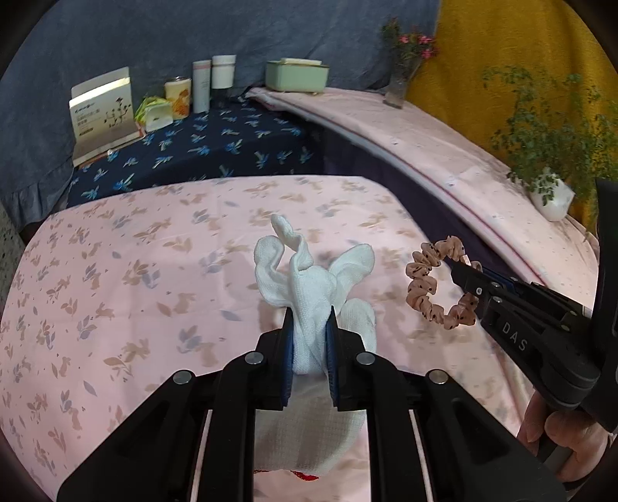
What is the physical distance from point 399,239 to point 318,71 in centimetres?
68.0

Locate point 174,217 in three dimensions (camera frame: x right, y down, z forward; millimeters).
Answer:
(-169, -41, 262)

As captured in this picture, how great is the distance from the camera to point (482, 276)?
138 mm

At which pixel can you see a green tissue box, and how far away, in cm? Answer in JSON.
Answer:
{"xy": [297, 75], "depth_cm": 61.8}

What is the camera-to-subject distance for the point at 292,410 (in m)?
0.11

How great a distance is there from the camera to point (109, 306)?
169 millimetres

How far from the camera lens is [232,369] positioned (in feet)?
0.22

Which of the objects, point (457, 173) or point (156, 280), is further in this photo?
point (457, 173)

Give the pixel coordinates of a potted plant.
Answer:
[549,155]

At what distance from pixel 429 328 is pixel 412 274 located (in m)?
0.08

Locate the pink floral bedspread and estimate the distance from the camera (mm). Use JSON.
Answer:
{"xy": [116, 270], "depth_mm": 198}

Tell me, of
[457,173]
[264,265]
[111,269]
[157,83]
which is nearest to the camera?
[264,265]

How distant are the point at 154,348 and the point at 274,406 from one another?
6.36 inches

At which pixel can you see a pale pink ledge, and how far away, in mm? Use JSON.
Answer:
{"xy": [425, 143], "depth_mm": 541}

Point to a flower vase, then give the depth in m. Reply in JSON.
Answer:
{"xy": [402, 77], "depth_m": 0.778}

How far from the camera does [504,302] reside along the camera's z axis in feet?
0.32

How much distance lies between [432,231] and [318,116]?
16.90 inches

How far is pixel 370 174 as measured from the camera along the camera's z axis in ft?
2.13

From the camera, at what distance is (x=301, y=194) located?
332 mm

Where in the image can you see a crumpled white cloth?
(309, 278)

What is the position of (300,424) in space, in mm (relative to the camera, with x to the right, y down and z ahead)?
(-5, 92, 100)

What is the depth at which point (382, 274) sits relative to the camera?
0.26 meters
